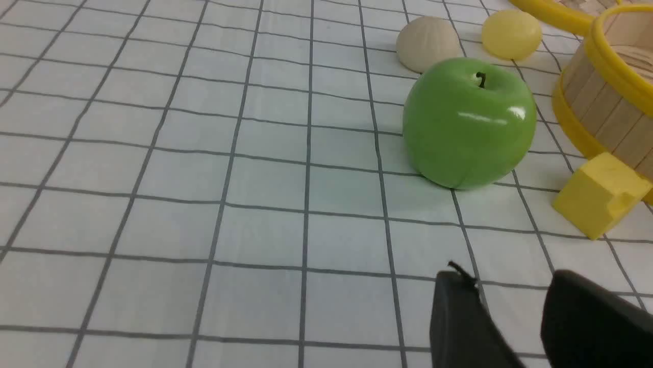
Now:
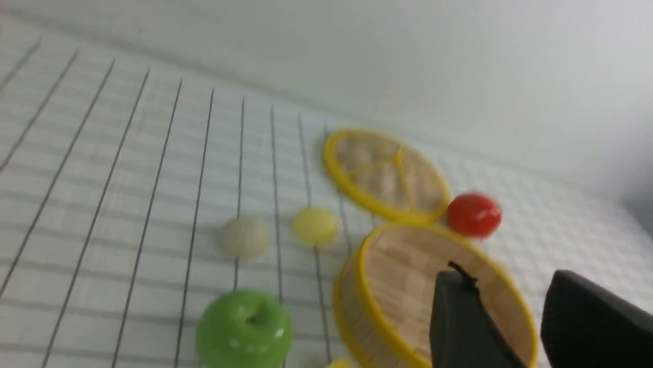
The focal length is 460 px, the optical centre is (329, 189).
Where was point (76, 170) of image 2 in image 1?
[224, 3]
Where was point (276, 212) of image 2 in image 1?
[455, 34]
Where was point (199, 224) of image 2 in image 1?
[369, 41]
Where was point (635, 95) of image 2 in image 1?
out of view
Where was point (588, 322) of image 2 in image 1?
on the gripper
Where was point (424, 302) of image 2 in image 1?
out of view
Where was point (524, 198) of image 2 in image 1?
out of view
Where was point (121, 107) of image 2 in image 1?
out of view
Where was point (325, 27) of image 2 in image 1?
out of view
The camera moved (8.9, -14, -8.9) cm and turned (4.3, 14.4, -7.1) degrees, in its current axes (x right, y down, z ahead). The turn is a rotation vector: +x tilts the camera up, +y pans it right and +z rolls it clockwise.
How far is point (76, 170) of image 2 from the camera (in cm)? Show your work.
Same point in image 1: (224, 3)
Lens distortion: small
Corrected for the turn = (224, 3) rotated by (-4.3, -14.4, 7.1) degrees = (122, 8)
Disparity in y = 8 - 170 = -162 px
Pixels from centre = 8 - 189 = -181 px
Depth = (focal length * move down - pixels from centre * move ahead) / disparity = (460 * (-14) - (-181) * (-8.9)) / (-162) = (-6440 - 1610.9) / (-162) = -8050.9 / (-162) = 49.7 cm
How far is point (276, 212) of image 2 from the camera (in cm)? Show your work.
Same point in image 1: (455, 34)
Lens distortion: small
Corrected for the turn = (455, 34) rotated by (-4.3, -14.4, 7.1) degrees = (350, 86)
Disparity in y = 86 - 212 = -126 px
Pixels from centre = 86 - 189 = -103 px
Depth = (focal length * move down - pixels from centre * move ahead) / disparity = (460 * (-14) - (-103) * (-8.9)) / (-126) = (-6440 - 916.7) / (-126) = -7356.7 / (-126) = 58.4 cm
